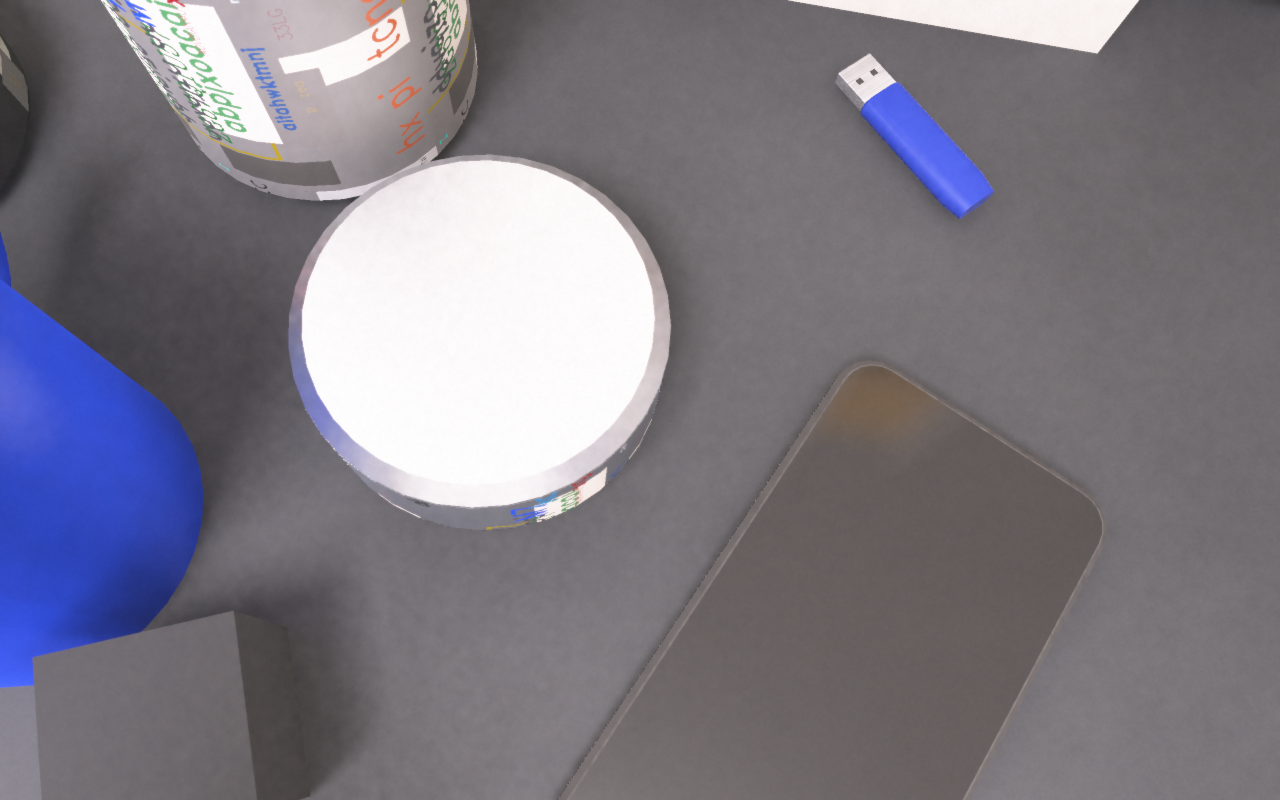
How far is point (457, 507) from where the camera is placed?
210 mm

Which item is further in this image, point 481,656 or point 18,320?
point 481,656

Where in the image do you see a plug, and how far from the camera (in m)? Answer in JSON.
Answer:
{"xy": [915, 137], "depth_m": 0.271}

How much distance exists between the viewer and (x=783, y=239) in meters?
0.268

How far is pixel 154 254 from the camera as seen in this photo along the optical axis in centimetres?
25.6

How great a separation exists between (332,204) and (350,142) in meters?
0.032

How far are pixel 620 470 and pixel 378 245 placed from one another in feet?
0.252

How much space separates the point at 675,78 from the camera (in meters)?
0.281

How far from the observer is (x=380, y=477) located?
209mm

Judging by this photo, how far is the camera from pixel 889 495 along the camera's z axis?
23.9 centimetres

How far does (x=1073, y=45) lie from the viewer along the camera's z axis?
0.956 ft

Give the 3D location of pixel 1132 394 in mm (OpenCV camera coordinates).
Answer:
(129, -1, 260)

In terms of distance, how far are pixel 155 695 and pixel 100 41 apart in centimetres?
18.6

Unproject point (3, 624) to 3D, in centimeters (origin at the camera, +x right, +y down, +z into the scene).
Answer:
(-11.4, 4.0, 17.8)

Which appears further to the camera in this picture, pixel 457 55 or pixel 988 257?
pixel 988 257

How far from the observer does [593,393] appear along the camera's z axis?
0.214m

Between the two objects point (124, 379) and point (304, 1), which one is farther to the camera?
point (124, 379)

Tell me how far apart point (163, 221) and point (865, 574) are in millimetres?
199
